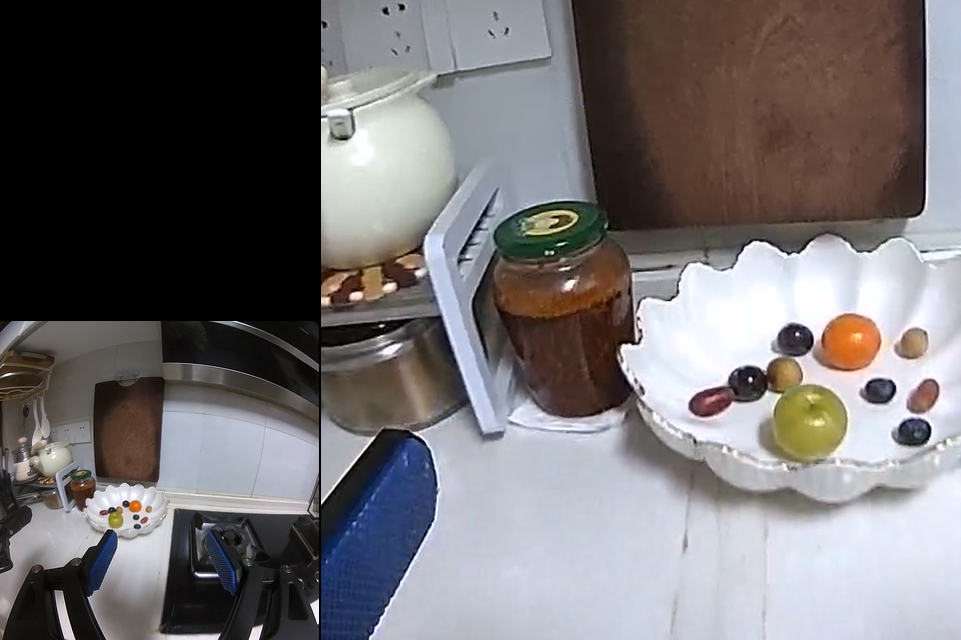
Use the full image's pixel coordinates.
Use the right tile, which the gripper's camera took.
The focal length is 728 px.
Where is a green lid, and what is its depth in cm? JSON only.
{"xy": [551, 230], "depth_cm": 48.4}
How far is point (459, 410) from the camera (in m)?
0.541
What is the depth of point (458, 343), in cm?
45.3
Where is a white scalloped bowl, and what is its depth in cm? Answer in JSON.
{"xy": [960, 282], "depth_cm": 54.6}
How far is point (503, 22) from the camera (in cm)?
55.1
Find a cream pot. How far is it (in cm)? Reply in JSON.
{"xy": [364, 170], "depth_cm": 45.6}
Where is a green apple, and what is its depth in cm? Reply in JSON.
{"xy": [809, 420], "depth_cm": 43.0}
